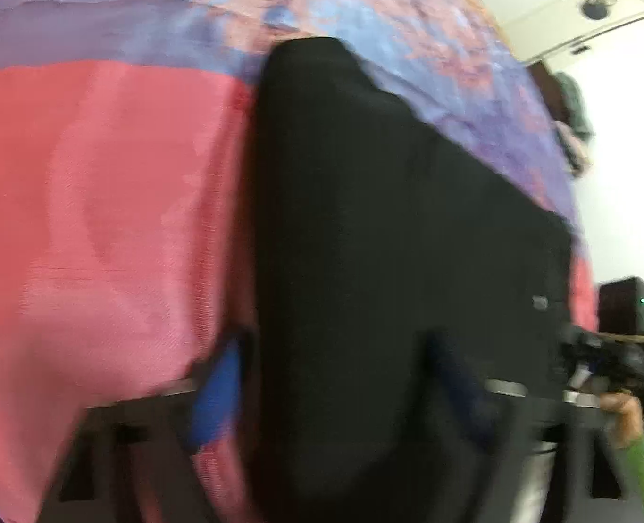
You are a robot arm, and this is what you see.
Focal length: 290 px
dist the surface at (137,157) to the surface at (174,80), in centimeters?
about 4.9 cm

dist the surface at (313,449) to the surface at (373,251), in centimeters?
about 7.8 cm

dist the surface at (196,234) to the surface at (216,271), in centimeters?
about 1.8 cm

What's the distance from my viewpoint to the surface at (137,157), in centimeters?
about 10.3 cm

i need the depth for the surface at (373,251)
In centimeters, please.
about 11.1 cm

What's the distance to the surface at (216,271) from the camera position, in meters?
about 0.115 m

